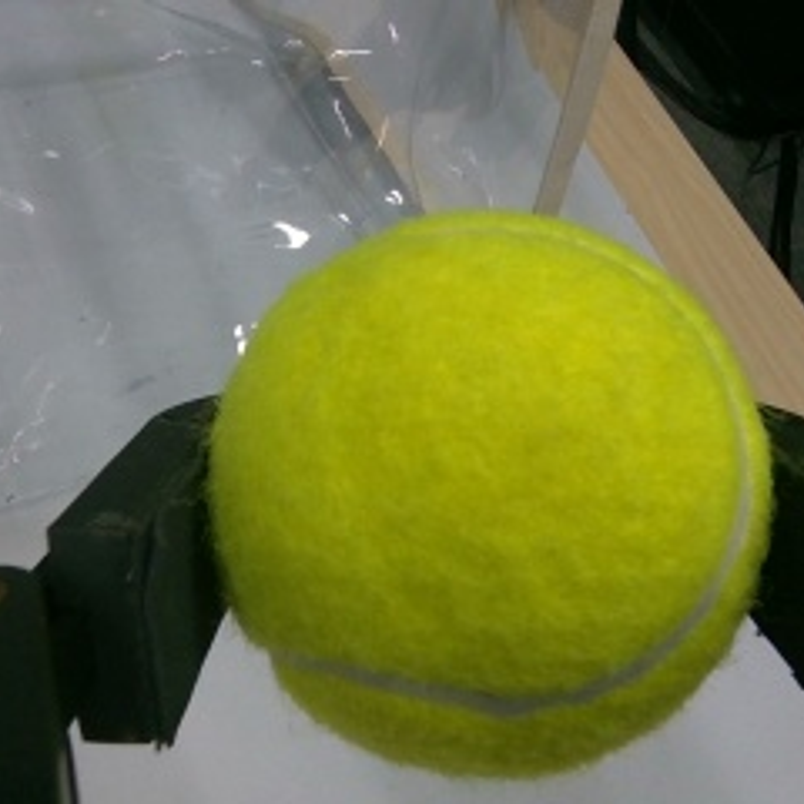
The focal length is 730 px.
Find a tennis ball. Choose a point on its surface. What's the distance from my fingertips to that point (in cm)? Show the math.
Where the fingertips would meet: pixel (468, 443), depth ≈ 11.2 cm
Tennis ball: pixel (494, 494), depth ≈ 6.8 cm
Forward = object depth - fingertip depth = 6.8 - 11.2 = -4.4 cm
Right of the fingertips ≈ -0.1 cm
Down from the fingertips ≈ 0.2 cm
Straight-line distance = √(forward² + right² + down²) = √((-4.4)² + (-0.1)² + 0.2²) = 4.4 cm
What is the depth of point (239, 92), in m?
0.375
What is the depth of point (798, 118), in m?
1.521
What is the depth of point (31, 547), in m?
0.256
